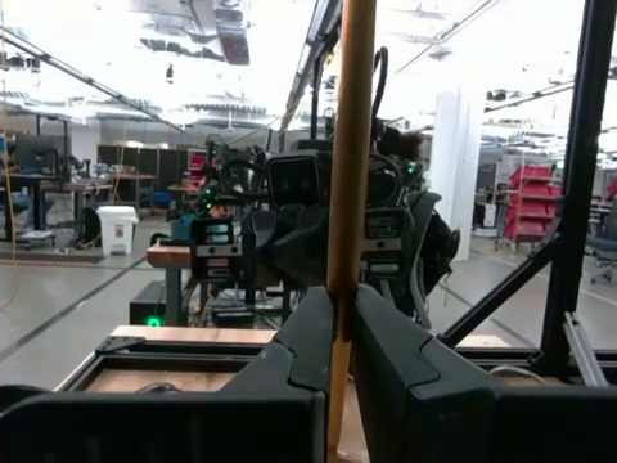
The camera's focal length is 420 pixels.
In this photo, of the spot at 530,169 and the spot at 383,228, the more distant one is the spot at 530,169.
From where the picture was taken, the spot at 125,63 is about 4.88 m away.
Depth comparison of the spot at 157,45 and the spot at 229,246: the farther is the spot at 157,45.
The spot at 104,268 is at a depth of 4.40 m.
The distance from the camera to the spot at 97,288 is 3.73 m.
